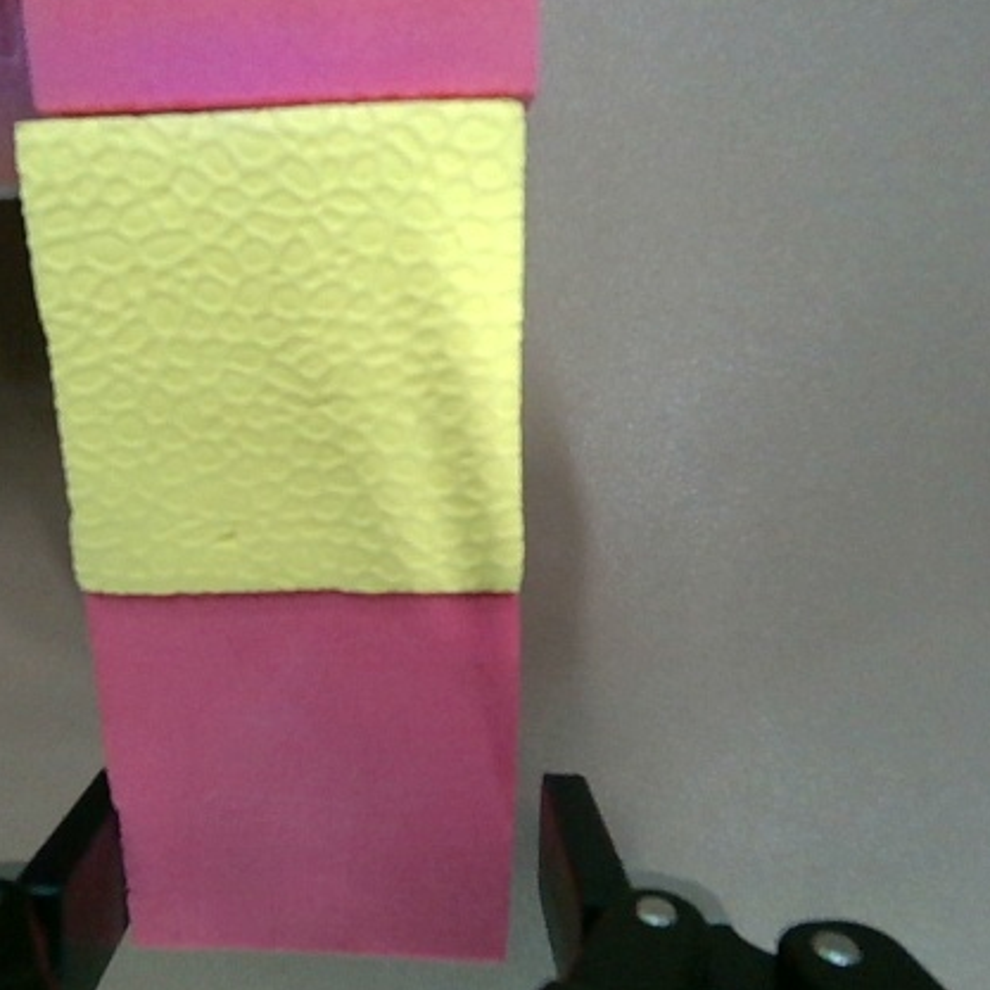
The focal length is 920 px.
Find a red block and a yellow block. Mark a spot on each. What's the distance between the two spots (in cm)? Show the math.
Red block: at (312, 770), depth ≈ 13.2 cm
Yellow block: at (278, 350), depth ≈ 11.3 cm
Offset in the image plane ≈ 5.7 cm
Depth offset = 13.2 − 11.3 = 1.9 cm
Distance = √(offset in the image plane² + depth offset²) = √(5.7² + 1.9²) = 6.0 cm
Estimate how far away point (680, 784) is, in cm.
19.3
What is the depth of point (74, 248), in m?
0.111
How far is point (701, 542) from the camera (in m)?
0.179
